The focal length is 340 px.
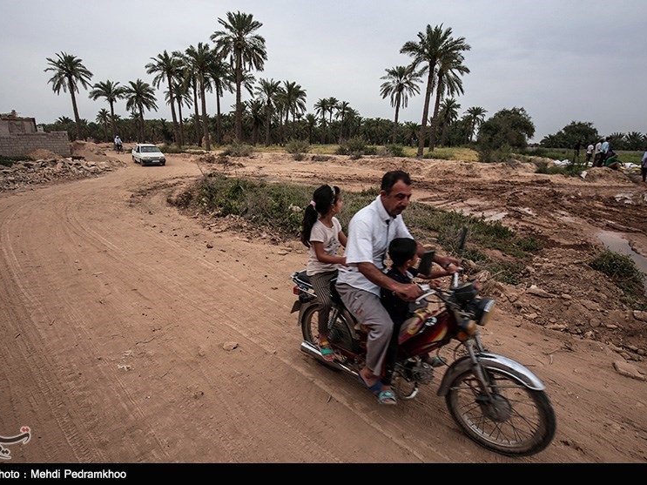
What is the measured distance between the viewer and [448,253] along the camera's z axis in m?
6.63

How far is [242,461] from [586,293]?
5.47 meters

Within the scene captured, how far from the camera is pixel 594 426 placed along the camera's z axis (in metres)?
2.80

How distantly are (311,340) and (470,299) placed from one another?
6.13ft

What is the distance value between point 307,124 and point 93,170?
1946 inches

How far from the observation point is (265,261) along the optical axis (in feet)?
20.7

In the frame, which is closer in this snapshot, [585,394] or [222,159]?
[585,394]

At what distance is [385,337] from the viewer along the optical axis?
259 cm

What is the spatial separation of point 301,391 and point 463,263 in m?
4.04

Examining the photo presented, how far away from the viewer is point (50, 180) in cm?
1551

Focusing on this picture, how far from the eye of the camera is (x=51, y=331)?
3984 millimetres

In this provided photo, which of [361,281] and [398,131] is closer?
[361,281]

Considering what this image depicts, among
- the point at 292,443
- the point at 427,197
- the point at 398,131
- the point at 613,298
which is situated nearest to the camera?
the point at 292,443

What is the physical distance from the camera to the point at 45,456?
247 centimetres

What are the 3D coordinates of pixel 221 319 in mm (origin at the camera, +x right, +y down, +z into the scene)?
(-1315, 991, 4387)

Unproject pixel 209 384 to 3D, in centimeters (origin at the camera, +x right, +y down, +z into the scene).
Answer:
(-109, 136, 325)

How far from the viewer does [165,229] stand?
817 cm

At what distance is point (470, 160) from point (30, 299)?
28298 millimetres

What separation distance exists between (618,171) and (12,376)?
26930 millimetres

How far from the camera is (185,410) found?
2927mm

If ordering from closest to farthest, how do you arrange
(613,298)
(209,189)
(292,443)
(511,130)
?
(292,443) → (613,298) → (209,189) → (511,130)

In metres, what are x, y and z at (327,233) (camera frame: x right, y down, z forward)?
(0.04, -0.08, 3.18)

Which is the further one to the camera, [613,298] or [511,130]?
[511,130]
